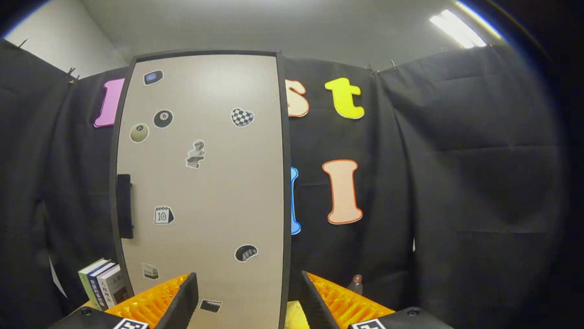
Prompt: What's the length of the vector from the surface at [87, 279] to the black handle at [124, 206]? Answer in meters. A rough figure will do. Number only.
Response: 0.39

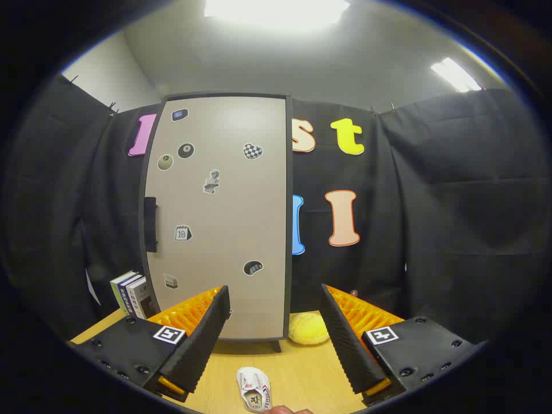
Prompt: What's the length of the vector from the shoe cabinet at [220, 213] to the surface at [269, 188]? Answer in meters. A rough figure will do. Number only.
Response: 0.13

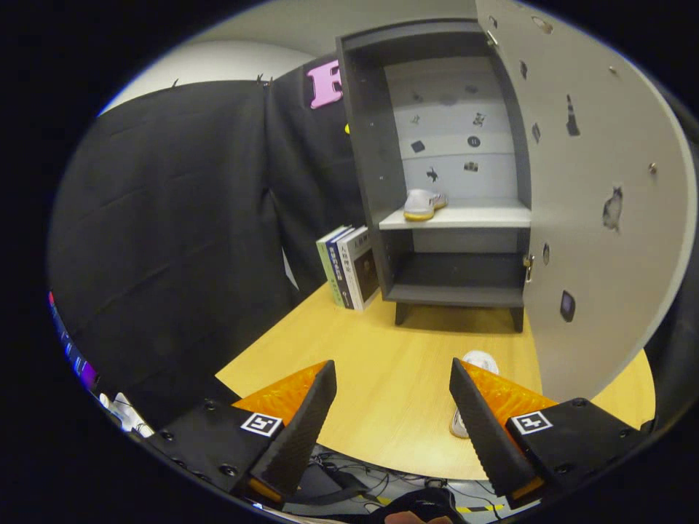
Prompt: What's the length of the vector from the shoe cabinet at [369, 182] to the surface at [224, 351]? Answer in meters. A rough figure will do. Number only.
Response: 1.04

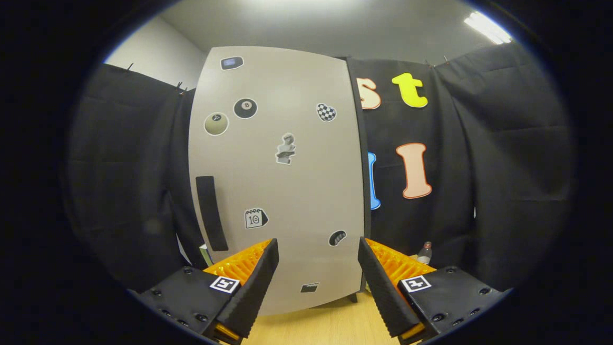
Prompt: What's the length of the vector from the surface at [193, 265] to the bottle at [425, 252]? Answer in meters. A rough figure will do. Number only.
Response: 1.28

